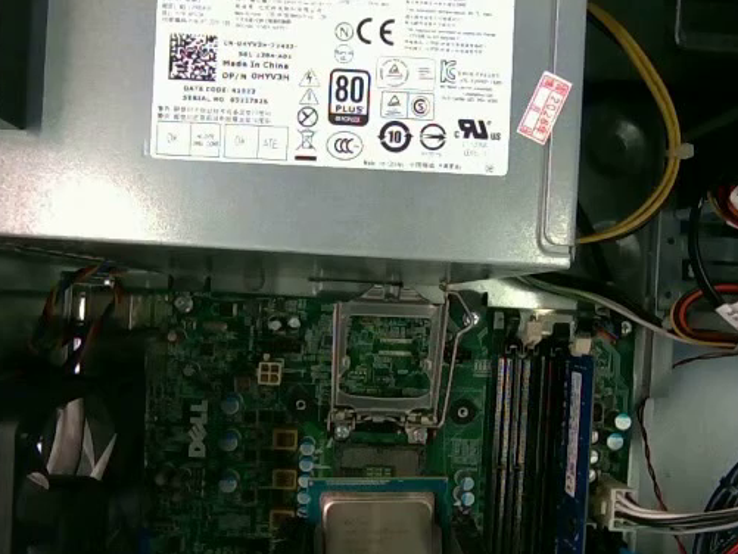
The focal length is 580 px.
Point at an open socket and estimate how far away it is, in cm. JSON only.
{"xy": [385, 355], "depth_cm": 27.2}
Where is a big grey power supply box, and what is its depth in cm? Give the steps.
Pixel: (243, 96)
Edges: (41, 115), (579, 115)
Size in the image = 579 - 41 = 538 px
Physical size: about 11.7 cm
Depth = focal length * physical size / size in the image = 580 * 11.7 / 538 = 12.6 cm
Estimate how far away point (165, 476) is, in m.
0.26
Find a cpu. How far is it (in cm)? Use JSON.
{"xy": [379, 548], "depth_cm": 15.3}
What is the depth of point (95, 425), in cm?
20.4
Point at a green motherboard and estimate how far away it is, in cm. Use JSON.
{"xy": [221, 394], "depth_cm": 27.0}
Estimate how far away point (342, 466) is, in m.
0.27
